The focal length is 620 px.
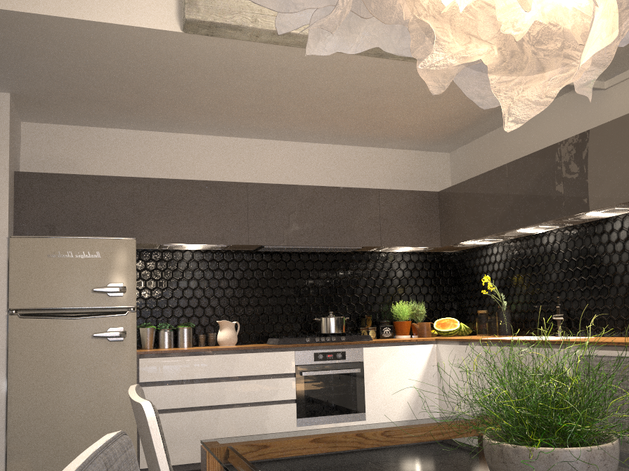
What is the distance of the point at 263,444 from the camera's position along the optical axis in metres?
1.70

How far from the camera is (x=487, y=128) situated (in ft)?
18.3

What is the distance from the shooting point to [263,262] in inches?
217

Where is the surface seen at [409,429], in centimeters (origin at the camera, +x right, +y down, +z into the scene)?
(29, 59, 186)

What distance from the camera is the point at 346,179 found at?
591 centimetres

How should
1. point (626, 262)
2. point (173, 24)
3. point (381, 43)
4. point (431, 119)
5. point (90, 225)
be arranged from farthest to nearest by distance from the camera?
point (431, 119), point (90, 225), point (626, 262), point (173, 24), point (381, 43)

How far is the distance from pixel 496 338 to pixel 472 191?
1270 millimetres

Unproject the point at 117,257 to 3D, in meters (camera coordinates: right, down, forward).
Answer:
(-1.40, 0.16, 4.45)

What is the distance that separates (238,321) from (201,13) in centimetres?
271

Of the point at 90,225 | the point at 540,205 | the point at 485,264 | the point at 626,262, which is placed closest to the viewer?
the point at 626,262

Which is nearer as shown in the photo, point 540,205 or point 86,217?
point 540,205

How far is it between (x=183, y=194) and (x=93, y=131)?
0.96 m

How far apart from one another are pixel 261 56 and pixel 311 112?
1.11 meters

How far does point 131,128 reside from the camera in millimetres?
5278

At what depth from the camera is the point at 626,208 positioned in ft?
12.9

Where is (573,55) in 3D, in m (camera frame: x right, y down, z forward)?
(0.58, -0.40, 1.40)

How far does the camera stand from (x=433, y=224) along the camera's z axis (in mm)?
5739

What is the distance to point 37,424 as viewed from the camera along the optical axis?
4125 mm

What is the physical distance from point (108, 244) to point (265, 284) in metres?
1.51

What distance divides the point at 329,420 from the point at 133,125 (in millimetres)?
2893

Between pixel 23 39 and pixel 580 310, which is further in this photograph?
pixel 580 310

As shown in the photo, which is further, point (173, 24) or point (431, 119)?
point (431, 119)

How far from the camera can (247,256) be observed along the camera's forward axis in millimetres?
5473
